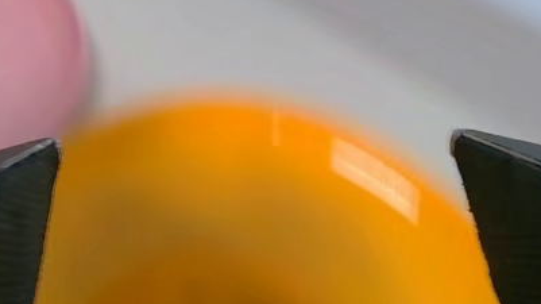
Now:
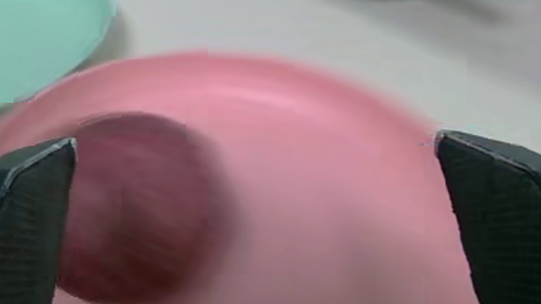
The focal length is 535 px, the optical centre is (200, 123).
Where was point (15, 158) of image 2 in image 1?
on the gripper
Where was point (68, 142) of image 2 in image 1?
on the gripper
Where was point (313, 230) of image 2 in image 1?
out of view
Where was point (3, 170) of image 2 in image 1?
on the gripper
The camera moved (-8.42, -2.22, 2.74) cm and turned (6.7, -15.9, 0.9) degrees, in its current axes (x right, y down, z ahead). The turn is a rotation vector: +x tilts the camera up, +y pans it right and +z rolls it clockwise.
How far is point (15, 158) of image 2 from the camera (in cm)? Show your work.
Same point in image 1: it moves with the camera, so can't triangulate
Estimated depth ≈ 8.3 cm
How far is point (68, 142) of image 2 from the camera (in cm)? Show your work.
Same point in image 1: it moves with the camera, so can't triangulate
Estimated depth ≈ 9.8 cm
